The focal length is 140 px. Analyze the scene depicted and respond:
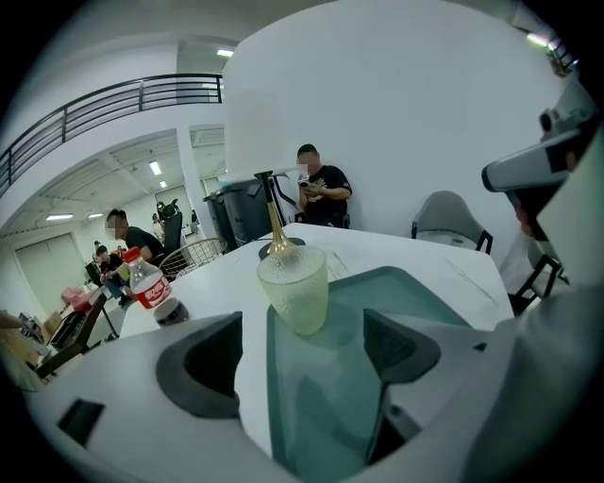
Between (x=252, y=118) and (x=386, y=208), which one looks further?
(x=386, y=208)

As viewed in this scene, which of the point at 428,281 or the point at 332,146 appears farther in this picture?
the point at 332,146

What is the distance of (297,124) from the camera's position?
4.163ft

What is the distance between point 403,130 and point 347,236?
1039mm

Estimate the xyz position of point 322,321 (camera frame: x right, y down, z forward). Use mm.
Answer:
(25, 103, 171)

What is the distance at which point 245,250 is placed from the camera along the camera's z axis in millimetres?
479

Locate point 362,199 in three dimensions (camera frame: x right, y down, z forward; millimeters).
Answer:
(545, -391, 1212)

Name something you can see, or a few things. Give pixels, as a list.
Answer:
- cup (294, 282)

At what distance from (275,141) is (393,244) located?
370mm

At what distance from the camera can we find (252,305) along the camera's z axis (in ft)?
0.81

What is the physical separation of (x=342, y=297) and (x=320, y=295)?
10.0cm

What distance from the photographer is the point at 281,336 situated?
17.8 cm

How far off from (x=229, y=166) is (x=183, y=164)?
2.69m

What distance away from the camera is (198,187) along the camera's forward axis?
205.5 cm

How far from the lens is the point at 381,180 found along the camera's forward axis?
103.2cm

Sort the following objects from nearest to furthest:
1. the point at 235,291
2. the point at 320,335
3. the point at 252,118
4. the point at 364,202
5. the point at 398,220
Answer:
the point at 320,335
the point at 252,118
the point at 235,291
the point at 398,220
the point at 364,202

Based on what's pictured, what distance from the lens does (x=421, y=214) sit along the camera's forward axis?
0.79 meters

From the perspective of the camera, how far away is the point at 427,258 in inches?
10.19
